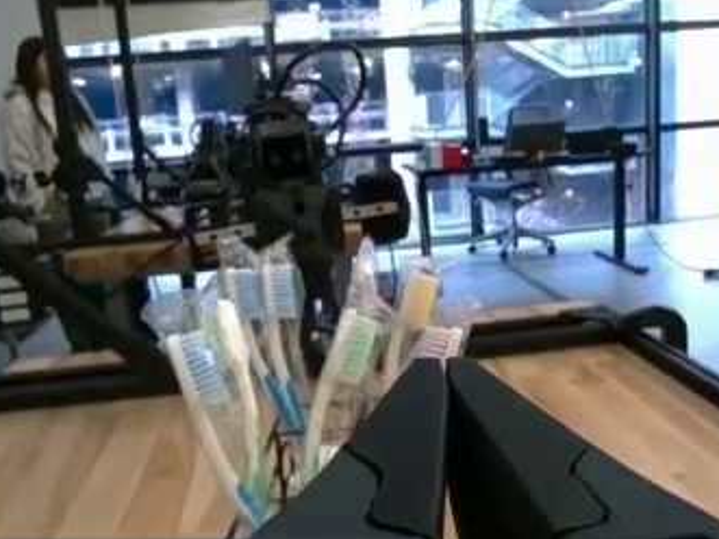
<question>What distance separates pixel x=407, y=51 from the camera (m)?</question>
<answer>4.56 metres</answer>
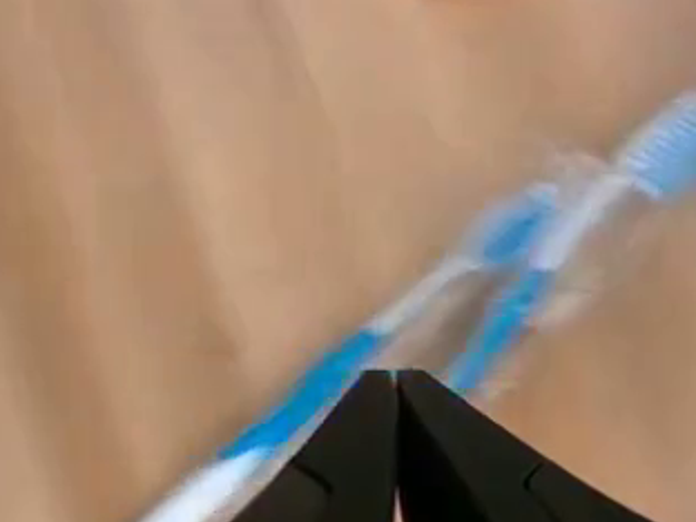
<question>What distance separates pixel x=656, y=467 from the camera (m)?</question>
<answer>0.20 metres</answer>
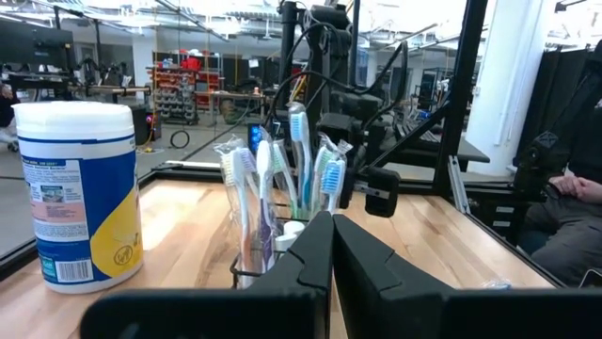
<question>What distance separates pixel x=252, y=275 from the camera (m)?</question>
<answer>0.28 metres</answer>
